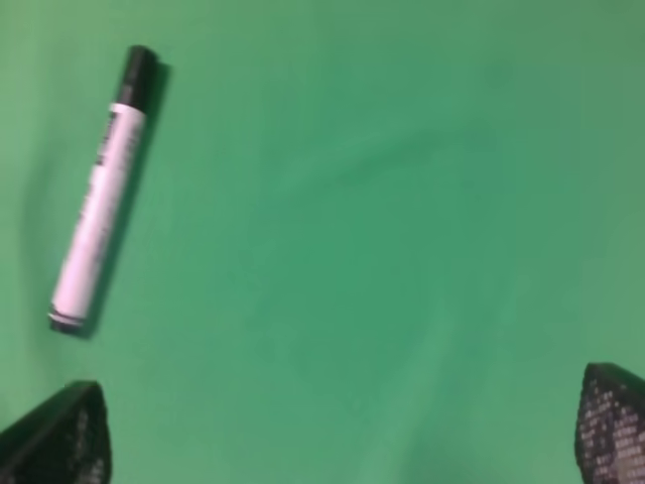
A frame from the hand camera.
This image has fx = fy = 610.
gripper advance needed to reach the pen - 19 centimetres
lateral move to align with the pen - left by 11 centimetres
